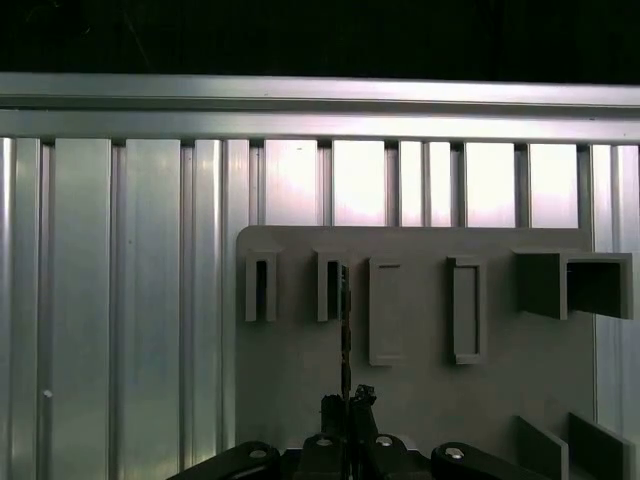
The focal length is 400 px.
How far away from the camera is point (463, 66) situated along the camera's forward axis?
102.2 centimetres

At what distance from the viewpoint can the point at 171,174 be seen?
0.226 m

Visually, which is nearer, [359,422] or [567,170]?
[359,422]

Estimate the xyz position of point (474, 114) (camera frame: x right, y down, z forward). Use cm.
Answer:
(9.3, -7.8, 23.5)

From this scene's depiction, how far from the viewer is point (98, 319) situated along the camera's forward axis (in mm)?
220

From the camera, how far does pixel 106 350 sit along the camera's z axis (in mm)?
220

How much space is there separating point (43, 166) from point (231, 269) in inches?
4.81

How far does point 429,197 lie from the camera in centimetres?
23.3

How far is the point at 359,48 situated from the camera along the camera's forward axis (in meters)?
1.007

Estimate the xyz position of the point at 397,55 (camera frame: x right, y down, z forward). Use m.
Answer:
(0.202, -0.488, 1.012)

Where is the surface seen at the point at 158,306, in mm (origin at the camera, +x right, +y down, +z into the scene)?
(-90, 34, 223)

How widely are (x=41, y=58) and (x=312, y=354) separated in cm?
114.5

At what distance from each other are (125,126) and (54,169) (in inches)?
1.87

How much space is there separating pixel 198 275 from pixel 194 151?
7.2cm

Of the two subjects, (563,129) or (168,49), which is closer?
(563,129)

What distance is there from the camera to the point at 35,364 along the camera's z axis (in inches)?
8.61

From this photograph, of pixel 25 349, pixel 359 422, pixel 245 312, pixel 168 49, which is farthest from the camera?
pixel 168 49

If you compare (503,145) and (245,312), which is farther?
(503,145)

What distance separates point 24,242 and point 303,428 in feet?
0.617

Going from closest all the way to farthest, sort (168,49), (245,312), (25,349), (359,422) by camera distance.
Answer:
(359,422), (245,312), (25,349), (168,49)

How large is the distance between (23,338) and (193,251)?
0.105m

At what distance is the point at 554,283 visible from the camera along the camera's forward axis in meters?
0.194

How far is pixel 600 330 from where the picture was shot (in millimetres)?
235
